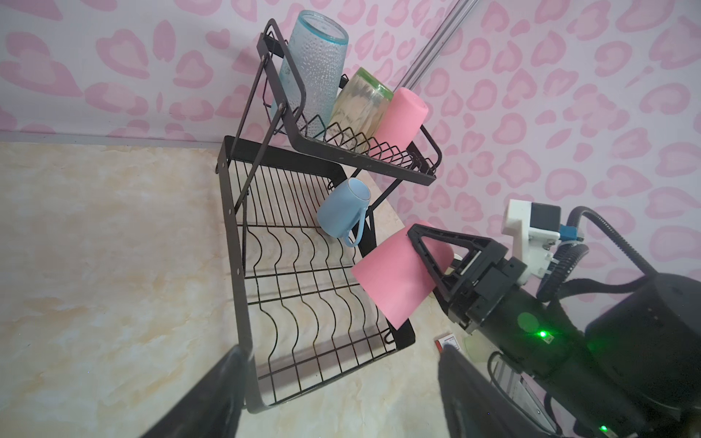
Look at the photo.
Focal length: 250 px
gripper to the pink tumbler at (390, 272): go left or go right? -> right
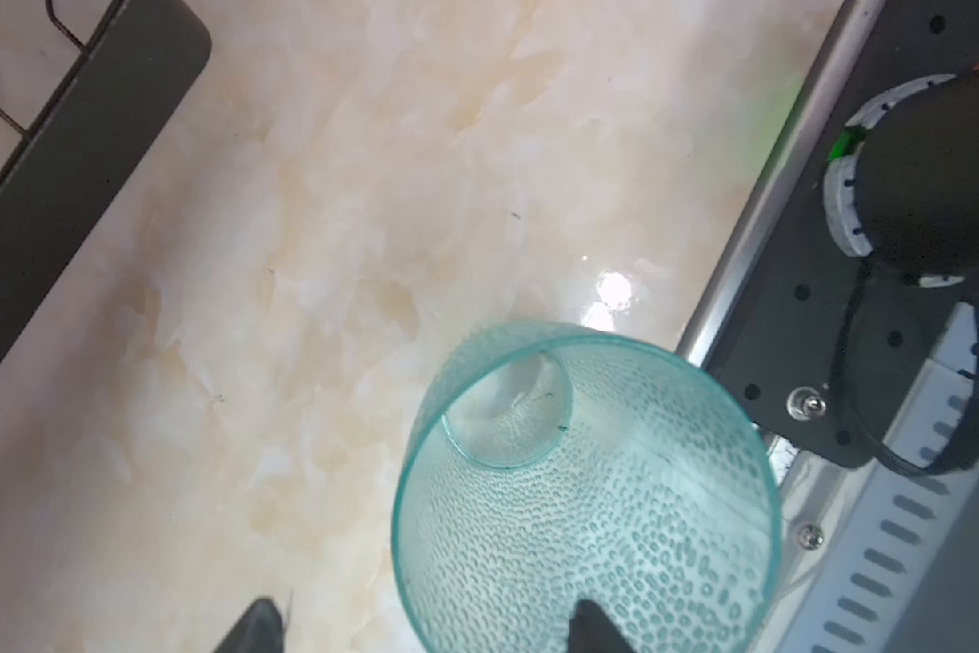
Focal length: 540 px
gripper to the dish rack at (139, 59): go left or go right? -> left
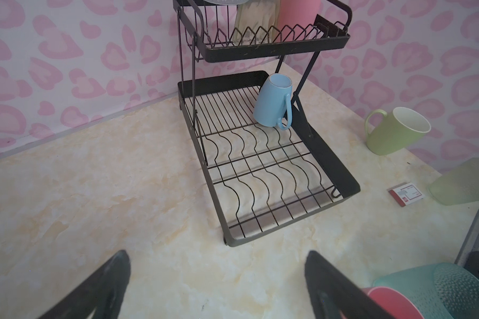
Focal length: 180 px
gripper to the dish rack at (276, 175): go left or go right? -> right
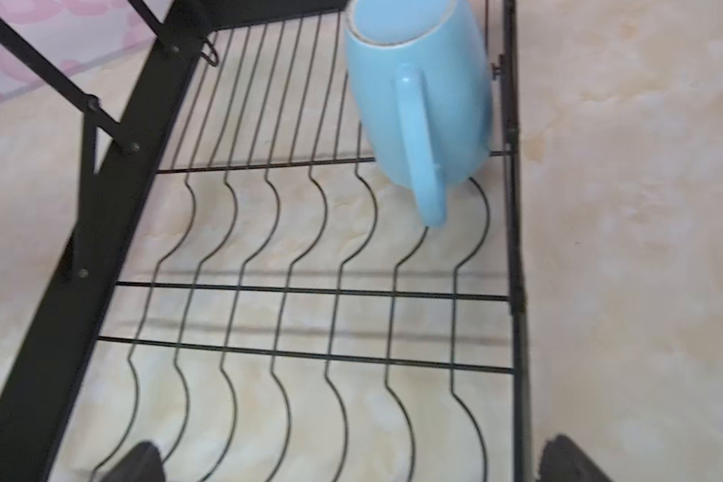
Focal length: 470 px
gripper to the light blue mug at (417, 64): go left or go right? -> right
